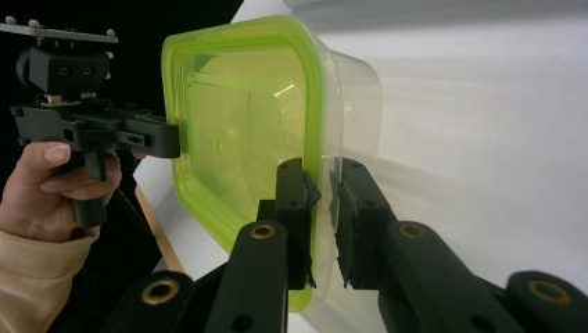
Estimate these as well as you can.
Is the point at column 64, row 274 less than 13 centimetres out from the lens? no
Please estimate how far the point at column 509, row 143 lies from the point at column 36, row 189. Somewhere around 319 millimetres.
